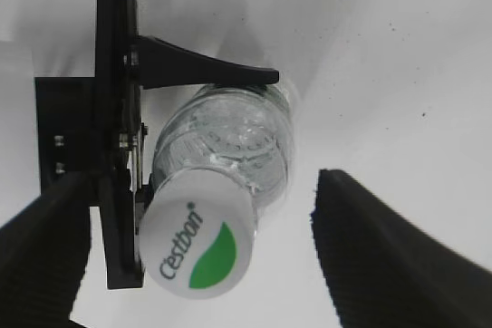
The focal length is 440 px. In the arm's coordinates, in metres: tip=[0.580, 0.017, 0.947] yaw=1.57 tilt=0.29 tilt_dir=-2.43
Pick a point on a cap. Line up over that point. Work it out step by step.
Cap: at (198, 246)
Spot straight below the gripper: (203, 204)
Error right in the picture ≈ 0.000 m
Error up in the picture ≈ -0.009 m
Picture right, in the arm's axes = (cos(yaw), sin(yaw)) = (cos(1.57), sin(1.57)) = (0.001, 1.000)
Picture up, in the arm's axes = (-sin(yaw), cos(yaw)) = (-1.000, 0.001)
Move = error right × picture right + error up × picture up = 0.000 × (0.001, 1.000) + (-0.009) × (-1.000, 0.001) = (0.009, 0.000) m
Target = tip + move = (0.580, 0.017) + (0.009, 0.000) = (0.589, 0.017) m
Distance to move = √(0.009² + 0.000²) = 0.009 m
Lined up to begin with (within 0.02 m)? 0.009 < 0.02, so yes
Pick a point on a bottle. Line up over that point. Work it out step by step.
Bottle: at (228, 136)
Spot straight below the gripper: (203, 204)
Error right in the picture ≈ 0.000 m
Error up in the picture ≈ 0.005 m
Picture right, in the arm's axes = (cos(yaw), sin(yaw)) = (cos(1.57), sin(1.57)) = (0.001, 1.000)
Picture up, in the arm's axes = (-sin(yaw), cos(yaw)) = (-1.000, 0.001)
Move = error right × picture right + error up × picture up = 0.000 × (0.001, 1.000) + 0.005 × (-1.000, 0.001) = (-0.005, 0.000) m
Target = tip + move = (0.580, 0.017) + (-0.005, 0.000) = (0.575, 0.017) m
Distance to move = √((-0.005)² + 0.000²) = 0.005 m
Lined up to begin with (within 0.02 m)? 0.005 < 0.02, so yes
